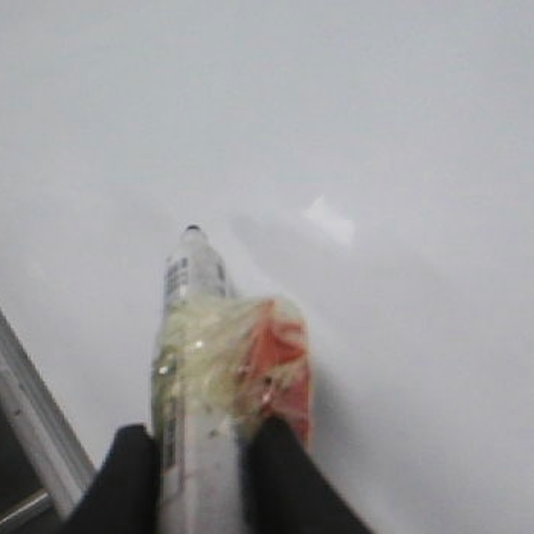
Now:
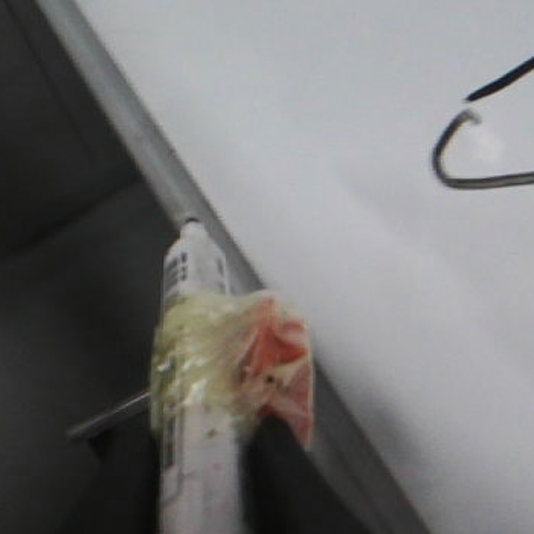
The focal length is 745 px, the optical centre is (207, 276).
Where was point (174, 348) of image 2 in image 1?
moved
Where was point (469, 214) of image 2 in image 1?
hidden
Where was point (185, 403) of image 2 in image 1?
moved
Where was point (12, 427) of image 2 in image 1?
out of view
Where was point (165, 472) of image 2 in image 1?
on the gripper
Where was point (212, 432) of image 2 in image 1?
moved
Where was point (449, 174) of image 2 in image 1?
hidden
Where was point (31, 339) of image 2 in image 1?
out of view
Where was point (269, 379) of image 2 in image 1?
moved
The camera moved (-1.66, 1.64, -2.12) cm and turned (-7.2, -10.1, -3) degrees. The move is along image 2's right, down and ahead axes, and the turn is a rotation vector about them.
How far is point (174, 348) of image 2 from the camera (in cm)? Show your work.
In image 1: it moved, so can't triangulate
Depth by eye ≈ 11.9 cm
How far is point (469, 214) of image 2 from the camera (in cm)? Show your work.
In image 1: hidden, so can't triangulate
Depth by eye ≈ 21.0 cm
